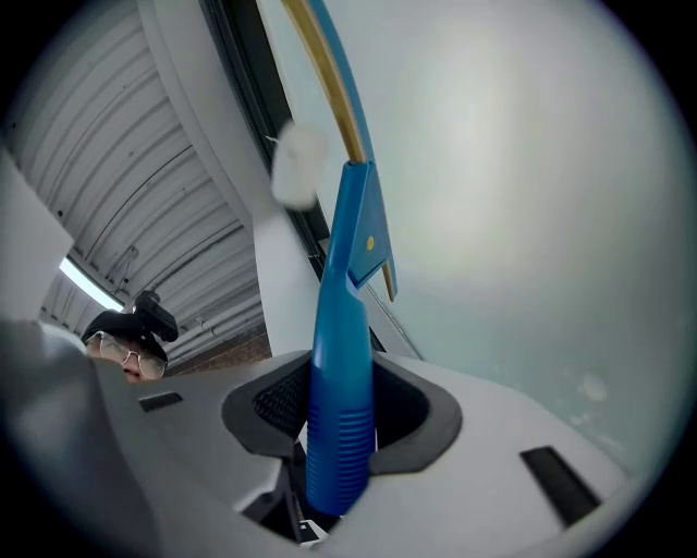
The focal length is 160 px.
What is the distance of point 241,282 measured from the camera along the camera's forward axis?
173.4cm

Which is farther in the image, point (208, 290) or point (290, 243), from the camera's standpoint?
point (208, 290)

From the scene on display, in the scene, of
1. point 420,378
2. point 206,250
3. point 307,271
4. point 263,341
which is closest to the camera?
point 420,378

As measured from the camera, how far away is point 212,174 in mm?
803

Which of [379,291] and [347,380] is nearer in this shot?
[347,380]

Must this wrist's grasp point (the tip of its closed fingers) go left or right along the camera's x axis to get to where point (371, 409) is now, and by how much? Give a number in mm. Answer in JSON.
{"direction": "right", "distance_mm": 21}

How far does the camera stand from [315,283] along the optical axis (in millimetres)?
601

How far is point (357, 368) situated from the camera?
79 mm

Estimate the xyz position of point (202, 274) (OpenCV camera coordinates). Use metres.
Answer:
(-1.530, -0.026, 1.412)

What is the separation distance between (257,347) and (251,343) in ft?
0.371

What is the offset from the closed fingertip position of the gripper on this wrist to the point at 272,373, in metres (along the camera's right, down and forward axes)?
(-0.026, -0.010, -0.043)

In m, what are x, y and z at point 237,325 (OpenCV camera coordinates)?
(-1.232, 0.555, 1.631)

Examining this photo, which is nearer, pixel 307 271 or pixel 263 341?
pixel 307 271

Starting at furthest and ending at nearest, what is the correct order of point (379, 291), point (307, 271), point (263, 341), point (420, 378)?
point (263, 341) > point (307, 271) > point (379, 291) > point (420, 378)

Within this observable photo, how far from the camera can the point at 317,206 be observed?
1.652ft

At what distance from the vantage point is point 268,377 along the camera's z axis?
0.060 metres

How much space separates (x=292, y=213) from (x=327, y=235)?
185 mm

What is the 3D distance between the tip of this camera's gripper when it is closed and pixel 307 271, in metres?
0.560

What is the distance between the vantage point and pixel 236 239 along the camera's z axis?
139.2cm

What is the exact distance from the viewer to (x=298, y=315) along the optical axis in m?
0.536

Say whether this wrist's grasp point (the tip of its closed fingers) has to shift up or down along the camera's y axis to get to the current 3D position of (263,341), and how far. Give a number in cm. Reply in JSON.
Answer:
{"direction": "down", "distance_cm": 69.4}

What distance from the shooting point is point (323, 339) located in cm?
8.5

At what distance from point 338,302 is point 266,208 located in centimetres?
123.2

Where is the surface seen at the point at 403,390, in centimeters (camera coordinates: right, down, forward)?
(2.6, 5.2, 6.3)

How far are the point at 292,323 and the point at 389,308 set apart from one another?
1.060 feet

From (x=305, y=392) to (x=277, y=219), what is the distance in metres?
1.044

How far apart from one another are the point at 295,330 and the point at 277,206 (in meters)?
0.929
